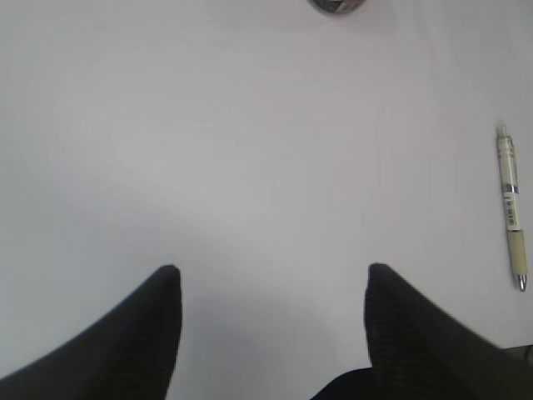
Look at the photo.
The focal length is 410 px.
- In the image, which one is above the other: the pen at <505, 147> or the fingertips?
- the pen at <505, 147>
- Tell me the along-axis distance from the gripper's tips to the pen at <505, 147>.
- 24.4 cm
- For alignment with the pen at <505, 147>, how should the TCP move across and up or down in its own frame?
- 20.2 cm right, 2.4 cm down
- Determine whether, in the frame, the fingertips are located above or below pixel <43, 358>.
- above
